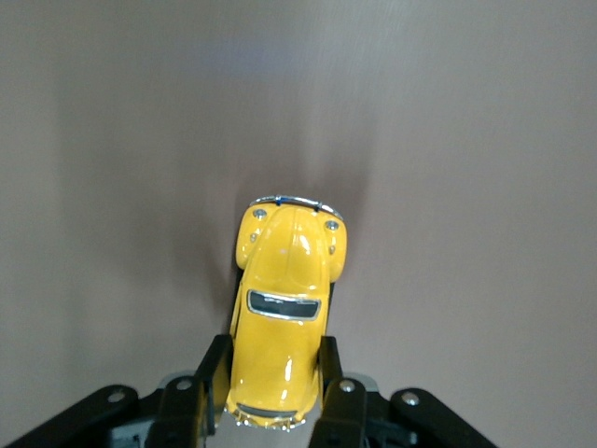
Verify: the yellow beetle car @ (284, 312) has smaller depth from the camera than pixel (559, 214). Yes.
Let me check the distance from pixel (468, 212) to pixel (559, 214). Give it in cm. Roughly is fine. 4 cm.
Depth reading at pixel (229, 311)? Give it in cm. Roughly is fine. 17 cm.
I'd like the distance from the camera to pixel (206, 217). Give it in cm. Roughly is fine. 16 cm.
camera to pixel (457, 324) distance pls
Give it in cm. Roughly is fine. 18 cm.
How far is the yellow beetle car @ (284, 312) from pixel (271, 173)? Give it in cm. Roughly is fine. 6 cm.
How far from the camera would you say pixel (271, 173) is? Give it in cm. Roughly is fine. 16 cm.
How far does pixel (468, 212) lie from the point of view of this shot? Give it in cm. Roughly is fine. 17 cm.
